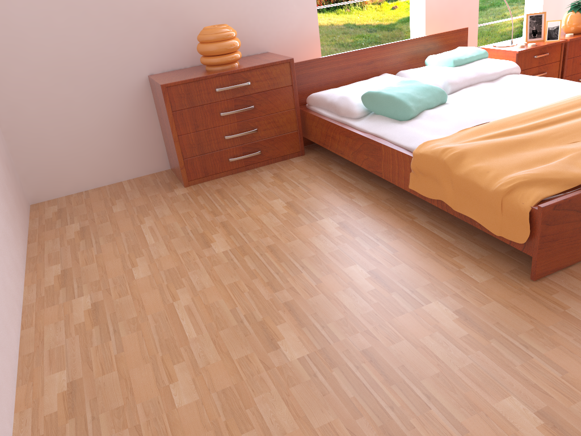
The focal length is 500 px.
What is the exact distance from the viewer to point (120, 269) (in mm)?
2252

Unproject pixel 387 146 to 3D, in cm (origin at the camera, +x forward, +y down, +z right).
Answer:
(244, -35, 47)

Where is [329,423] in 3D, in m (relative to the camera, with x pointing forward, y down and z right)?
(1.36, 0.55, 0.11)

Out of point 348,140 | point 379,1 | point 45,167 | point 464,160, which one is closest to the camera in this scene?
point 464,160

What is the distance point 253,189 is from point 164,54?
1046 millimetres

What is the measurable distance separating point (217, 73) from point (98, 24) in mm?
749

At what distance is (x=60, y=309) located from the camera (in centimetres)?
202

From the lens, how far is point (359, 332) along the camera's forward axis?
1673 millimetres

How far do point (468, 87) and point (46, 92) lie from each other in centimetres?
252

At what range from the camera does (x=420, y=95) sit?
2740mm

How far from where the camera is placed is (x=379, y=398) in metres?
1.41

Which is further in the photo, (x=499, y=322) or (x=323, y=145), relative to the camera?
(x=323, y=145)

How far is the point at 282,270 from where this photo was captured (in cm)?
208

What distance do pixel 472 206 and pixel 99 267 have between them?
164 cm

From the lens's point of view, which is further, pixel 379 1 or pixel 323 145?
pixel 379 1

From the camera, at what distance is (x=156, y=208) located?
282 centimetres

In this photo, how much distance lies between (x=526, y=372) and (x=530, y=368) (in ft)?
0.07

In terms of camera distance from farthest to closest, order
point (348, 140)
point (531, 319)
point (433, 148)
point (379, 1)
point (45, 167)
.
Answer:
point (379, 1)
point (45, 167)
point (348, 140)
point (433, 148)
point (531, 319)

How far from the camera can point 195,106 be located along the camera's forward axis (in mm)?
2901

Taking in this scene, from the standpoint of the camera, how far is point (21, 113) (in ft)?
9.55

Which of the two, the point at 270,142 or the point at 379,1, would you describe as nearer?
the point at 270,142

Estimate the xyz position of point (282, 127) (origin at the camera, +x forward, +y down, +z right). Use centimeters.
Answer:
(317, -57, -5)

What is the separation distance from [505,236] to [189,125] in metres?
1.85
